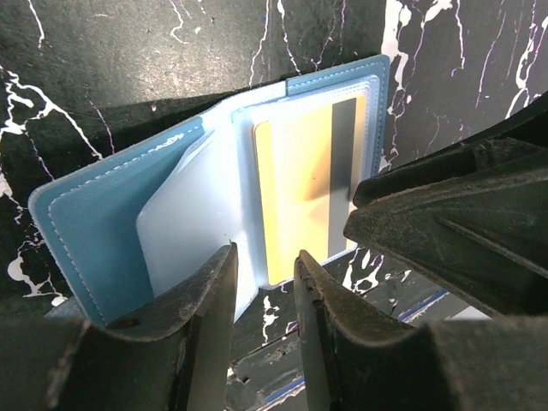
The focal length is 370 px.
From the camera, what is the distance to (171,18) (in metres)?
0.12

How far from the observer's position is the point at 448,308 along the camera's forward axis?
15.85 inches

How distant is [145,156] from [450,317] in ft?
1.38

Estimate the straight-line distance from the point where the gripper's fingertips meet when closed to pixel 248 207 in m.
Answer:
0.02

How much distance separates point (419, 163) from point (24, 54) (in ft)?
0.50

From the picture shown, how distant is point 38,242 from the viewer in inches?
4.92

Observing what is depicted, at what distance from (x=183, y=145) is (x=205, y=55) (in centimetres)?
3.3

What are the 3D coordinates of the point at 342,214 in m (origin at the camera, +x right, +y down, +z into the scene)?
(0.035, 0.005, 0.188)

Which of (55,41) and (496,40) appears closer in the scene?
(55,41)

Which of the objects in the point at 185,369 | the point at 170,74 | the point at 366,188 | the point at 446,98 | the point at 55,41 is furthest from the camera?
the point at 446,98

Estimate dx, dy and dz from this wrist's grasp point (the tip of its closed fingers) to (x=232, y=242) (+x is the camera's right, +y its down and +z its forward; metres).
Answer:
(-0.013, -0.004, 0.004)

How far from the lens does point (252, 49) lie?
0.443ft

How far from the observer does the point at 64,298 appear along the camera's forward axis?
0.14 meters

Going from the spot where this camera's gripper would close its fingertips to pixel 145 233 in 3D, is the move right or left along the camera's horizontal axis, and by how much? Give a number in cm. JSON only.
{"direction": "left", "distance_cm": 3.8}

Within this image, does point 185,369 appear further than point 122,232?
No

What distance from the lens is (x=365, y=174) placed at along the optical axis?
184 mm

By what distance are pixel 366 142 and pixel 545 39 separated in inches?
6.87

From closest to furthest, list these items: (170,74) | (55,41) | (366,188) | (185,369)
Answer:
1. (185,369)
2. (55,41)
3. (170,74)
4. (366,188)

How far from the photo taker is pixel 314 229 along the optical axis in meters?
0.18

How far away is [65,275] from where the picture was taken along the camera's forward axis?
113mm

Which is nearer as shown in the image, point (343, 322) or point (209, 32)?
point (343, 322)

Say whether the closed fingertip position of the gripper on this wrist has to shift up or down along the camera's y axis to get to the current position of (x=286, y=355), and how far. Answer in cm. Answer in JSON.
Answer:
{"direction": "down", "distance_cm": 8.7}

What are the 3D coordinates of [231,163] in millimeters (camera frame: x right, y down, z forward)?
(-16, -16, 141)

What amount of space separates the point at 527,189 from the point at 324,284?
76mm

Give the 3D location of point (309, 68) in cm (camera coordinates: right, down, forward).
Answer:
(1.5, -5.7, 15.3)

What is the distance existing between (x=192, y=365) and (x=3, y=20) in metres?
0.10

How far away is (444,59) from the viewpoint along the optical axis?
0.20m
